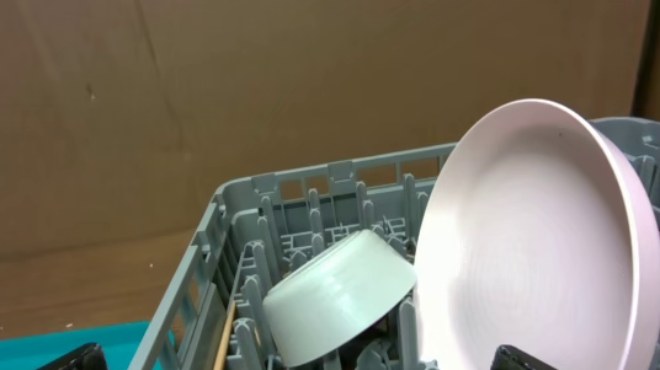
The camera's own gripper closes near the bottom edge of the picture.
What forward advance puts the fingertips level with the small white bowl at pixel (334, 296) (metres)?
0.126

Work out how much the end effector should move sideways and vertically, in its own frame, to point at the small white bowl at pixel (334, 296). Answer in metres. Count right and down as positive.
[0.021, 0.069]

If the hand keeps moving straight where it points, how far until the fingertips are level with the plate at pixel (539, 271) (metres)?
0.109

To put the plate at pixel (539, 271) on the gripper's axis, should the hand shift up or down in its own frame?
down

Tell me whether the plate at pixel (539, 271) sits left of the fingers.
no

